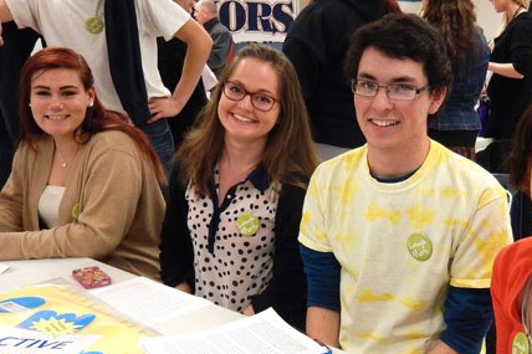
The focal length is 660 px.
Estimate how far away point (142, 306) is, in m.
1.529
